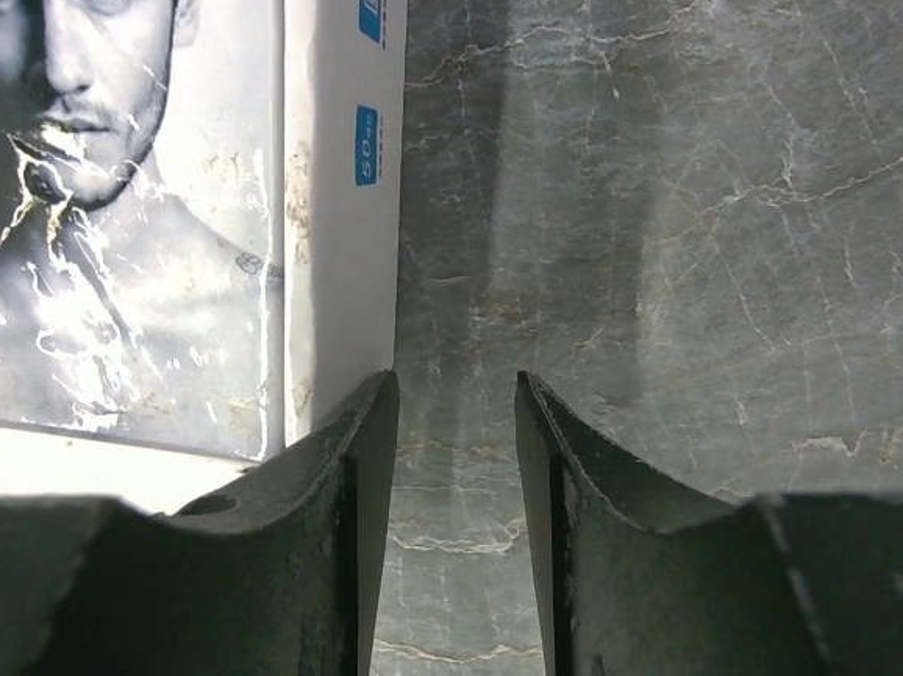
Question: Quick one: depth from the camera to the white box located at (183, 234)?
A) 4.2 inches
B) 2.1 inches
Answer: A)

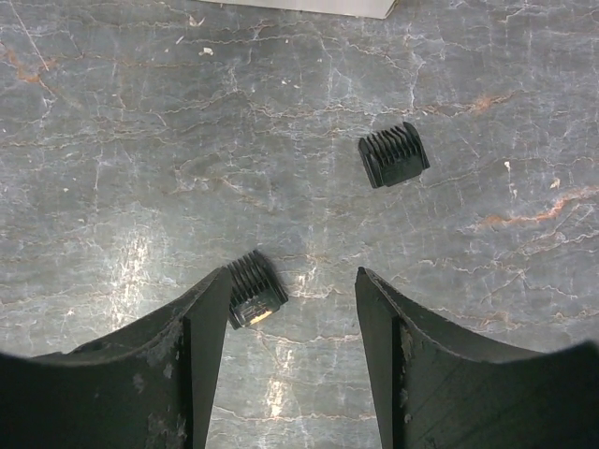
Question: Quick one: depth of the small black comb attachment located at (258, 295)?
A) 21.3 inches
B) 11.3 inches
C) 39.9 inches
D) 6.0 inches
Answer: B)

